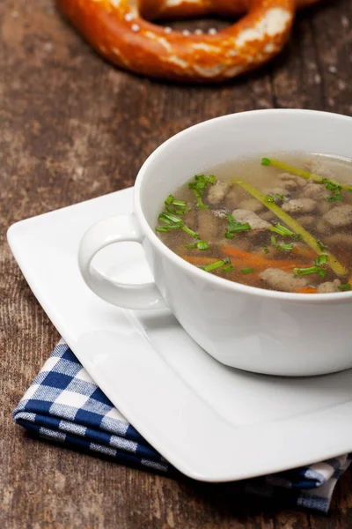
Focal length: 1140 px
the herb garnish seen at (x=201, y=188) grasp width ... 1.2 centimetres.
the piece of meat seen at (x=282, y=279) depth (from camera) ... 47.6 centimetres.
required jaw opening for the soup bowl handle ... 2.9 centimetres.
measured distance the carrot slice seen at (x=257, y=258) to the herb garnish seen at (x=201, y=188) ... 6.3 centimetres.
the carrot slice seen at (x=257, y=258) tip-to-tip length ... 3.5 centimetres.
